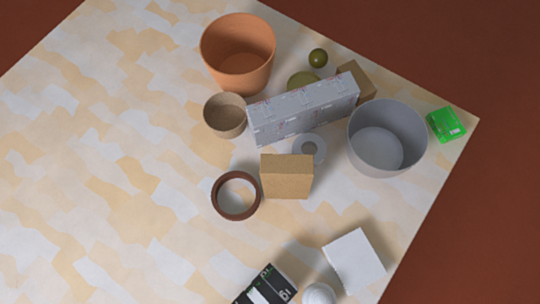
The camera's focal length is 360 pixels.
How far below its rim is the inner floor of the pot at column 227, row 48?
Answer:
around 10.5 cm
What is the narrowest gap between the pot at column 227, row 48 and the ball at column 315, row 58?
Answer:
around 7.8 cm
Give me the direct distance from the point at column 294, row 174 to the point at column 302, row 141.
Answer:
around 17.8 cm
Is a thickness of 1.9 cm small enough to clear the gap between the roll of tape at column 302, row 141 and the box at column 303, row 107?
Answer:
no
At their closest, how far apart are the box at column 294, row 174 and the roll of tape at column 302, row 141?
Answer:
around 3.1 cm
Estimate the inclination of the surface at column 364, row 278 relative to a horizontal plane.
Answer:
around 0 degrees
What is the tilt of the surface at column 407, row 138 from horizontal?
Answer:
around 74 degrees
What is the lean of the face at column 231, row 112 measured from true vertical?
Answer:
around 90 degrees
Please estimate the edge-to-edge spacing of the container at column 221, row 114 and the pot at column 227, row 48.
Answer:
around 0.6 cm
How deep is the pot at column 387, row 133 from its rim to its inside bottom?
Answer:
around 8.7 cm
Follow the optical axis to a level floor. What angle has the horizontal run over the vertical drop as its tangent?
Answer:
around 21 degrees
